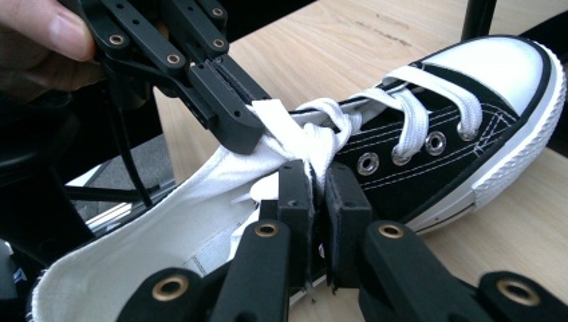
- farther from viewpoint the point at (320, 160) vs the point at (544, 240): The point at (544, 240).
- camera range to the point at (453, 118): 117 millimeters.
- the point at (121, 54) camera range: 117 millimeters.
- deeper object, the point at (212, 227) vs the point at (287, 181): The point at (212, 227).
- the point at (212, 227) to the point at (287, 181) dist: 60 millimeters.
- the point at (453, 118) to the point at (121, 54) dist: 137 millimeters.
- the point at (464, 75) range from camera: 138 millimeters.
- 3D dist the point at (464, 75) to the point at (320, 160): 94 millimeters.
